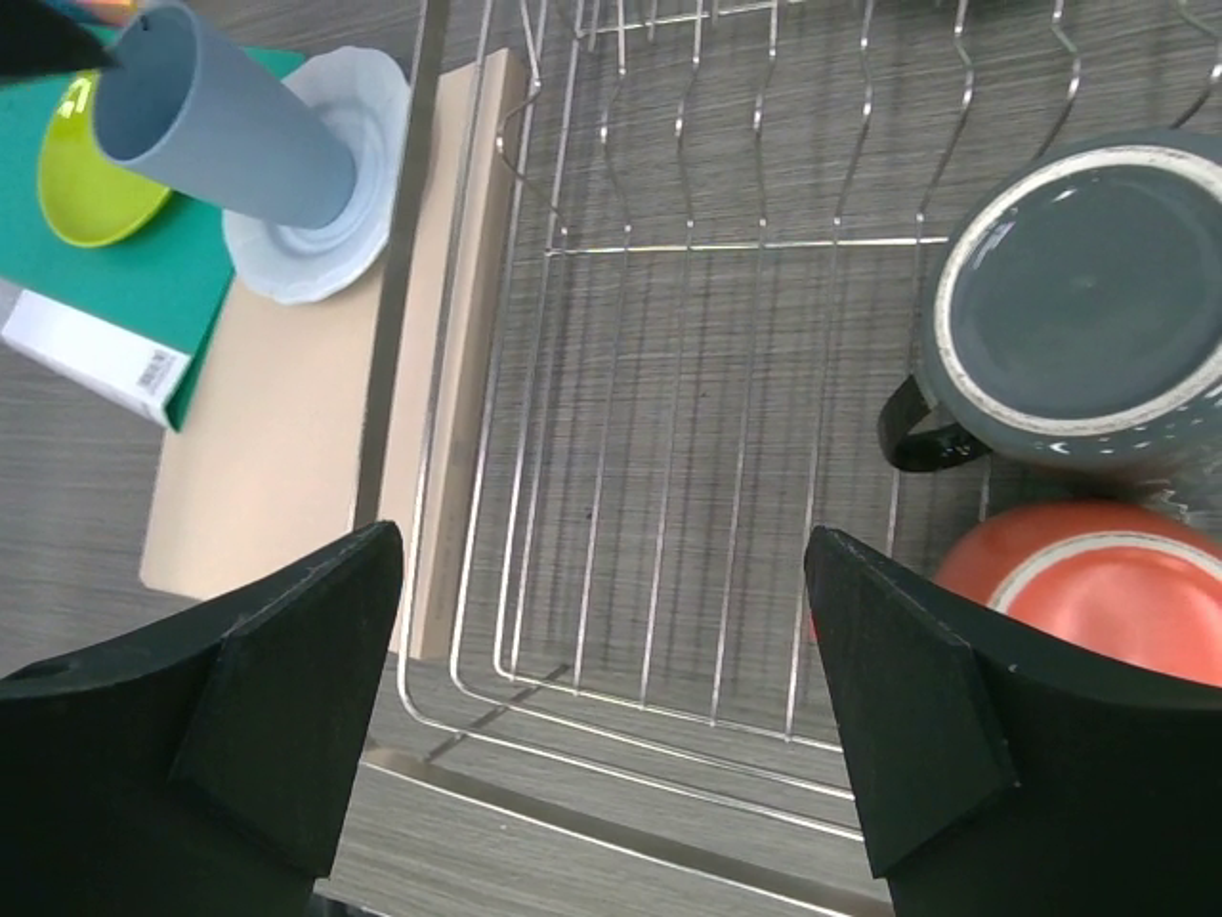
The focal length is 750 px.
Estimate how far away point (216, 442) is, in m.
0.445
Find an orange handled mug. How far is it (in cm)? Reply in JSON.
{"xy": [1114, 577], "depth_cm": 15.6}
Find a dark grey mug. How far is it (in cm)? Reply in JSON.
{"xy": [1072, 319], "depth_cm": 17.8}
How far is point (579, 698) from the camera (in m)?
0.339
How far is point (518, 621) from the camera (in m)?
0.353
